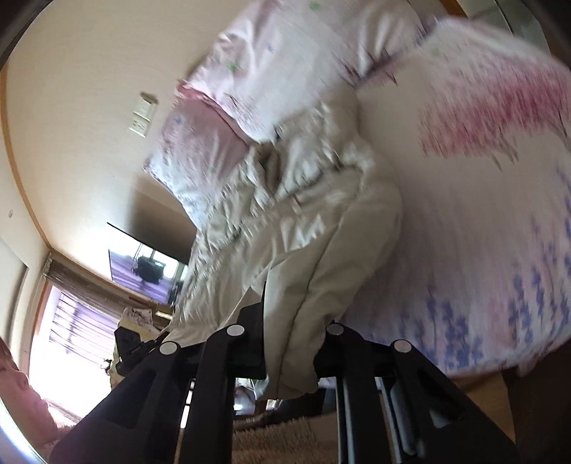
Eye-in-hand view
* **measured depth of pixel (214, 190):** 0.643 m.
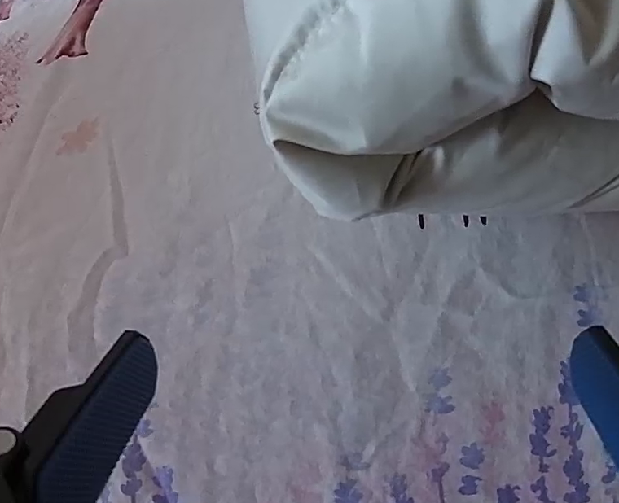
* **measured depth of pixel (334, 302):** 0.174 m.
